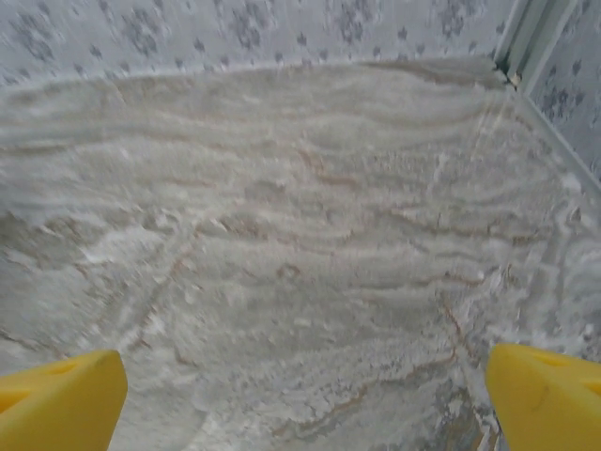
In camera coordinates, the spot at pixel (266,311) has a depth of 22.4 centimeters.
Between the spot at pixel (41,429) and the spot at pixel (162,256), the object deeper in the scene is the spot at pixel (162,256).
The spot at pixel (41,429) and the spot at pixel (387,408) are 16.3 centimeters apart.
